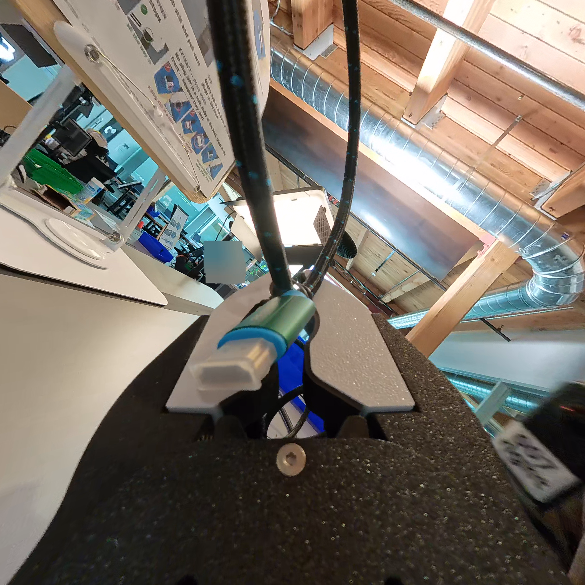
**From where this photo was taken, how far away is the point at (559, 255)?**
Approximately 151.0 cm.

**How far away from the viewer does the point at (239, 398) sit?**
It's about 6.5 cm away.

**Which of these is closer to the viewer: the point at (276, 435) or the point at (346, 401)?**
The closer one is the point at (346, 401).

